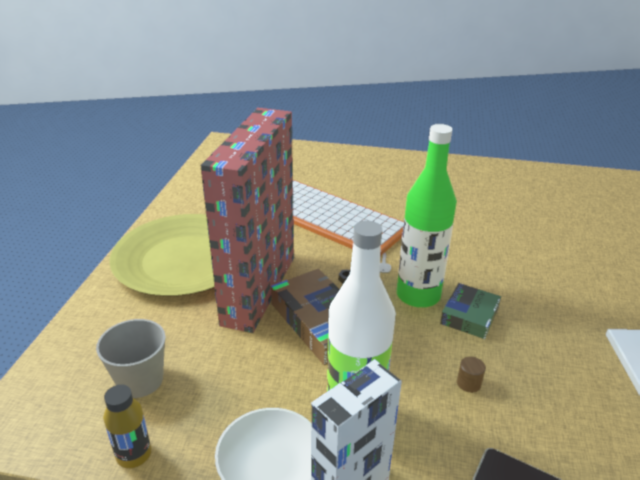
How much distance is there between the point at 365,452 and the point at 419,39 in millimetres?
3846

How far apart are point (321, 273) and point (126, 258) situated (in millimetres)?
360

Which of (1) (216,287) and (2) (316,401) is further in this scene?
(1) (216,287)

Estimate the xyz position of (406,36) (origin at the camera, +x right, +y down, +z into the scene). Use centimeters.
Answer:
(60.0, -141.2, 400.8)

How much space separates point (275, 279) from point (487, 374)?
368mm

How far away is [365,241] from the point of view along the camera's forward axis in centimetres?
59.4

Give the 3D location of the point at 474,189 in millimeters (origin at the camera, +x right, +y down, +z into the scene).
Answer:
(346, -113, 1292)

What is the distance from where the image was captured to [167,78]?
151.47 inches

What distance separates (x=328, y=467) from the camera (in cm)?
59.7

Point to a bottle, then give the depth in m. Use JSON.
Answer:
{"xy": [360, 311], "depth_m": 0.631}

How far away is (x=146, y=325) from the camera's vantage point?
81.4 centimetres

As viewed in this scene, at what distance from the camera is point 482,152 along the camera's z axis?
10.590 feet

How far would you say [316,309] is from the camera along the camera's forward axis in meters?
0.888

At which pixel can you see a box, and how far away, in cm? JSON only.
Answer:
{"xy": [250, 216], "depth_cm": 80.1}

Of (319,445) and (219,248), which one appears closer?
(319,445)

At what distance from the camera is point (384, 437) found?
63.1cm

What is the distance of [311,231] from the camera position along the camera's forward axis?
3.734ft

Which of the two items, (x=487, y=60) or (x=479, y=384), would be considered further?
(x=487, y=60)

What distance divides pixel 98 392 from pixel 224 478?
0.248 metres
